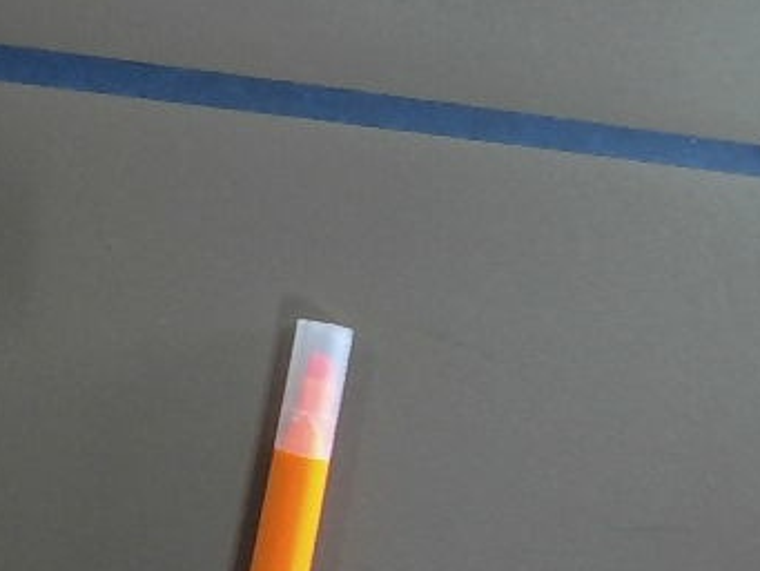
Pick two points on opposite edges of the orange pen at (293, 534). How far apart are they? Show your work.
Real size: about 1.5 cm
Edge pixels: (259, 528), (314, 538)
Size in the image = sqrt((314 - 259)^2 + (538 - 528)^2) = 56 px
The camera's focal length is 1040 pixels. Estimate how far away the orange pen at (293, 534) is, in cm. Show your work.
Depth = focal length * real size / size in the image = 1040 * 1.5 / 56 = 27.9 cm
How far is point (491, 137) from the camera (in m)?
0.304
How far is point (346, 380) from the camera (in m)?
0.288
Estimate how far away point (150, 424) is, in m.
0.275
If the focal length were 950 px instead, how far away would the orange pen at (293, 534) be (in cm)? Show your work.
Depth = focal length * real size / size in the image = 950 * 1.5 / 56 = 25.4 cm
